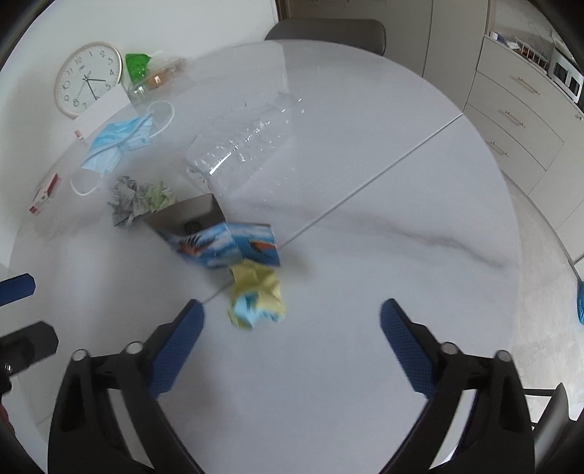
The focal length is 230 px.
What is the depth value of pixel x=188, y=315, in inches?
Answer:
3.6 in
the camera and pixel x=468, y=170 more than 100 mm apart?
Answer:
yes
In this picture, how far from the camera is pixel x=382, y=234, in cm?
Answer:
17.2 cm
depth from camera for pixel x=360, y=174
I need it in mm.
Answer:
203 mm
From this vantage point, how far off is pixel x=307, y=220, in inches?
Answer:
7.3 in
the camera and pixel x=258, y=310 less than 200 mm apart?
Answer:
yes
